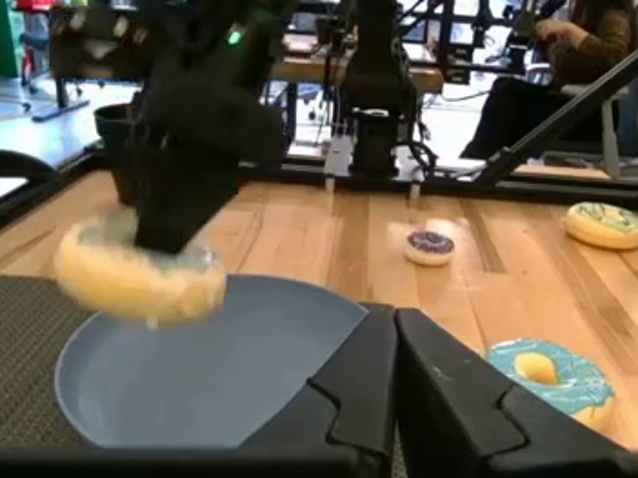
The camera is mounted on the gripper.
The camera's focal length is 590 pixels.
> Depth reading at the point at [415, 344]? Reply in plain English.
Maybe 88 mm.
> Say which is more distant from the camera: the point at [420, 373] or the point at [35, 144]. Reply in plain English.
I'd go with the point at [35, 144].
> Please report the distance between the lens and the point at [29, 257]. Reply in plain English.
Maybe 528 mm.
> Tell which is farther away: the point at [320, 220] or the point at [466, 342]. Reply in plain English.
The point at [320, 220] is deeper.
> How far from the camera would you say the point at [629, 297] is? Reply in plain English.
Roughly 512 mm from the viewpoint.
